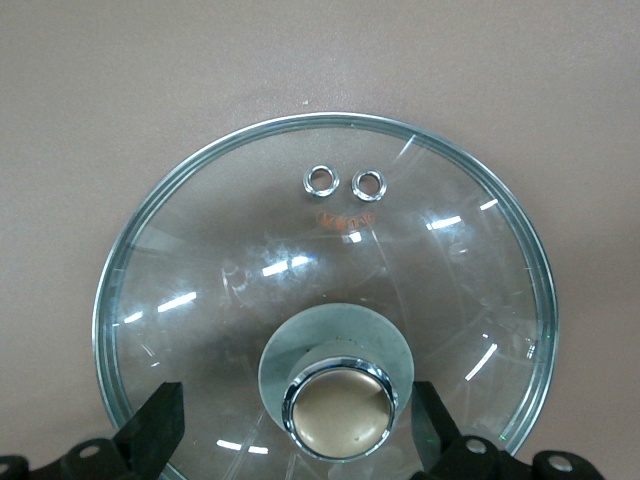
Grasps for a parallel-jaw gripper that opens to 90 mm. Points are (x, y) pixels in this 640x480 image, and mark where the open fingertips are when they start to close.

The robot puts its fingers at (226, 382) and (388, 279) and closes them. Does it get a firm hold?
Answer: No

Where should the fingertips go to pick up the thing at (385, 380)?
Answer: [[235, 379], [435, 356]]

